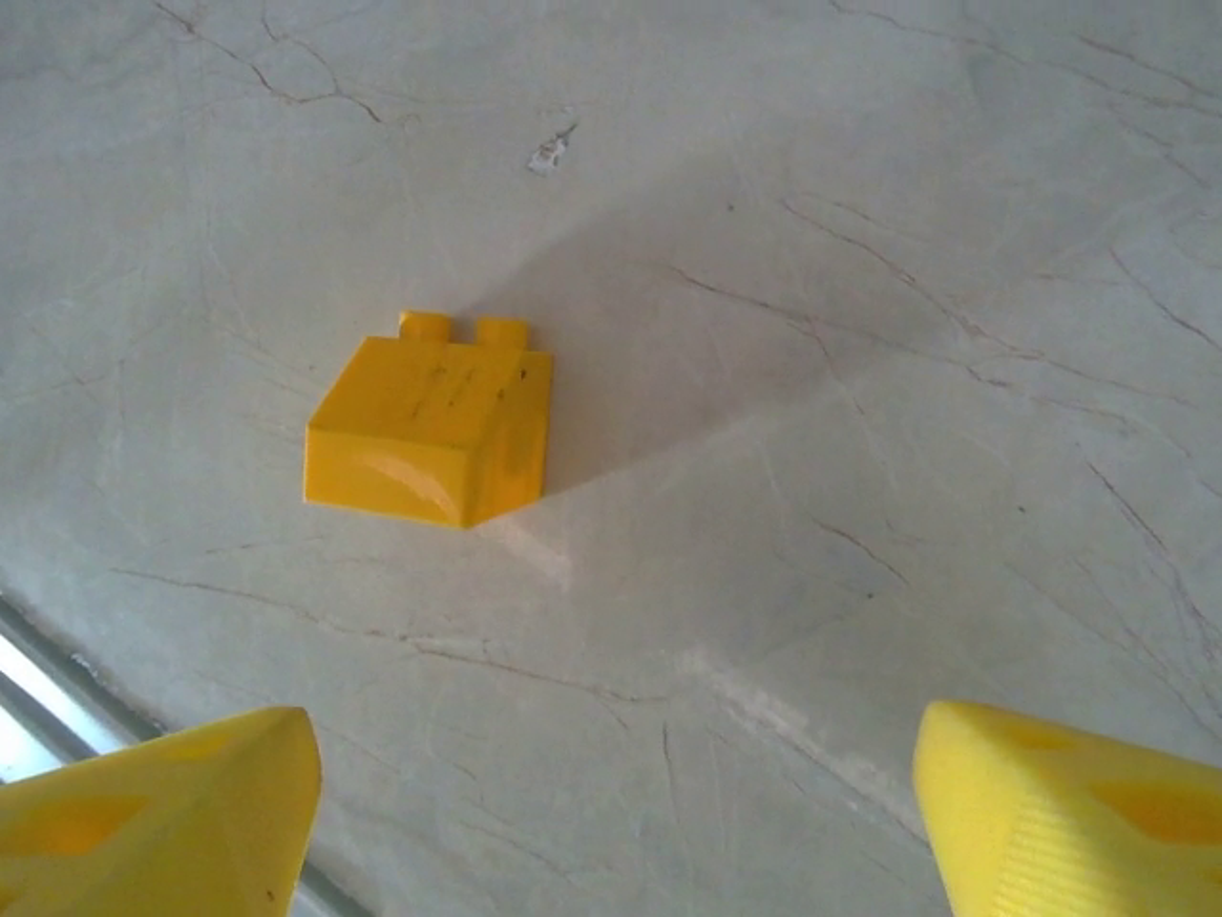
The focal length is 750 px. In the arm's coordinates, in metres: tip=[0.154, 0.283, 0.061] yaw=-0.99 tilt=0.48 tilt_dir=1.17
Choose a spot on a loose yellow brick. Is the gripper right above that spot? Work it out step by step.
Loose yellow brick: pixel (430, 432)
Where the gripper would land: (687, 629)
Gap right in the image ≈ -0.035 m
Gap up in the image ≈ 0.038 m
Image right, in the arm's axes = (cos(yaw), sin(yaw)) = (cos(-0.99), sin(-0.99)) = (0.549, -0.836)
Image up, in the arm's axes = (-sin(yaw), cos(yaw)) = (0.836, 0.549)
Move = gap right × image right + gap up × image up = -0.035 × (0.549, -0.836) + 0.038 × (0.836, 0.549) = (0.013, 0.050) m
Target = tip + move = (0.154, 0.283) + (0.013, 0.050) = (0.167, 0.333) m
Distance to move = √(0.013² + 0.050²) = 0.052 m
Lined up (within 0.02 m)? 0.052 ≥ 0.02, so no
